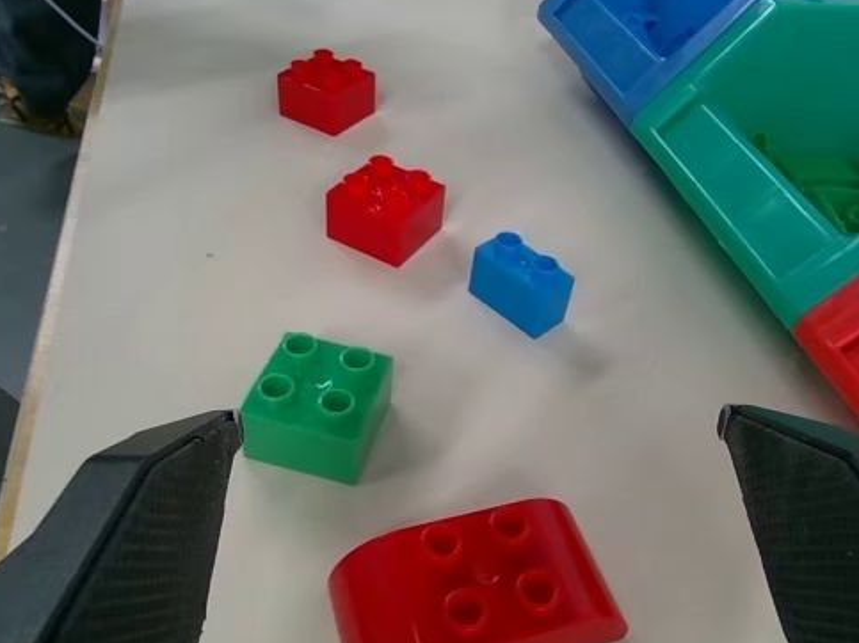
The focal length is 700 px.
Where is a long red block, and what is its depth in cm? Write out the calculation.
Location: (472, 597)
Edges: (340, 637), (591, 558)
Span in the image = √((591 − 340)² + (637 − 558)²) = 263 px
Real span ≈ 5.7 cm
Depth = focal length × real span ÷ span in the image = 700 × 5.7 ÷ 263 = 15.2 cm
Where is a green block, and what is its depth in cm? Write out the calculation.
Location: (317, 402)
Edges: (299, 469), (331, 343)
Span in the image = √((331 − 299)² + (469 − 343)²) = 130 px
Real span ≈ 3.4 cm
Depth = focal length × real span ÷ span in the image = 700 × 3.4 ÷ 130 = 18.3 cm
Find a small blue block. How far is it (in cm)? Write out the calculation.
Location: (520, 281)
Edges: (477, 250), (565, 314)
Span in the image = √((565 − 477)² + (314 − 250)²) = 109 px
Real span ≈ 3.5 cm
Depth = focal length × real span ÷ span in the image = 700 × 3.5 ÷ 109 = 22.5 cm
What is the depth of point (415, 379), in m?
0.213
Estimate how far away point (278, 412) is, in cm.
17.4
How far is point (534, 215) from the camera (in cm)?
27.7
